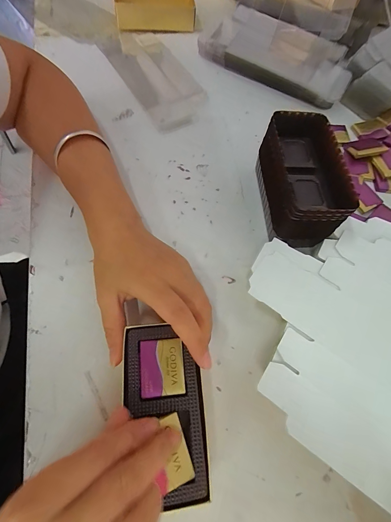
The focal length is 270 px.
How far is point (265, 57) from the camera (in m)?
0.36
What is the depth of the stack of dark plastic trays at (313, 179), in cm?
27.0
